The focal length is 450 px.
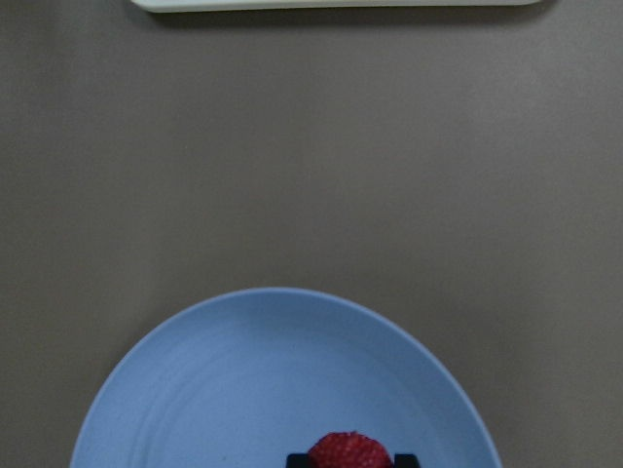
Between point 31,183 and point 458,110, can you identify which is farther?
point 31,183

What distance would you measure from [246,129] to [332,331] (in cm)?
14.2

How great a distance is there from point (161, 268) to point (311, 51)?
17.2cm

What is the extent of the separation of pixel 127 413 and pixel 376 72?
249 mm

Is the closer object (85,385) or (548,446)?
(548,446)

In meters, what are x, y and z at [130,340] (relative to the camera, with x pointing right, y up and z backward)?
(-0.112, -0.067, -0.278)

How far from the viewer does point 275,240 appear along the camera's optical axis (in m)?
0.276

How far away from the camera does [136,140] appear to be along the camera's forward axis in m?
0.306

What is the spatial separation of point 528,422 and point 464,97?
0.610 feet

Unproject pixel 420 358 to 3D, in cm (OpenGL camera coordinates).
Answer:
(5.3, -6.2, -22.3)

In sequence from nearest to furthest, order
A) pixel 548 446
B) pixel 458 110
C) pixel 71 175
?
pixel 548 446
pixel 458 110
pixel 71 175

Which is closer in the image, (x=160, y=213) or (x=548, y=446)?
(x=548, y=446)

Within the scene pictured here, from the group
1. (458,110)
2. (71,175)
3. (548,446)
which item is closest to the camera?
(548,446)

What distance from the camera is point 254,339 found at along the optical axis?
0.254m

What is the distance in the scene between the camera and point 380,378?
9.41 inches

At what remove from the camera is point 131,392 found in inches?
9.65

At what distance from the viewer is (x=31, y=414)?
0.917 ft

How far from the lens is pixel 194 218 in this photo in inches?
11.32

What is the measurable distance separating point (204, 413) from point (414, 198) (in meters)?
0.173

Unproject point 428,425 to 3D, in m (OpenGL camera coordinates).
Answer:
(0.059, -0.098, -0.228)

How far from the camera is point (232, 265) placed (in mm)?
277

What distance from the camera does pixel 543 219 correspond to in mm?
252

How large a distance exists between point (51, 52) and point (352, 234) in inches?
10.45
